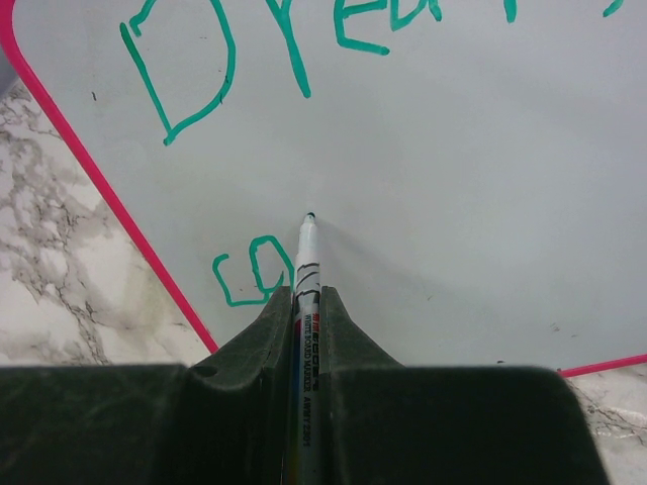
Question: How far is the slim green-tipped marker at pixel column 307, row 253 from pixel column 96, row 309 in millimetres?
Answer: approximately 296 mm

Question: More than 360 mm between the camera and the slim green-tipped marker at pixel column 307, row 253?
Answer: no

Question: what is distance of pixel column 152, row 204 to the camera
Use millimetres.
Answer: approximately 184 mm

Question: So how far is pixel column 152, row 204 from pixel column 6, row 234 in millimetres?
Answer: approximately 342 mm

Question: For my depth test, please say which of pixel column 6, row 234 and pixel column 596, row 90 is the farther object.
Answer: pixel column 6, row 234

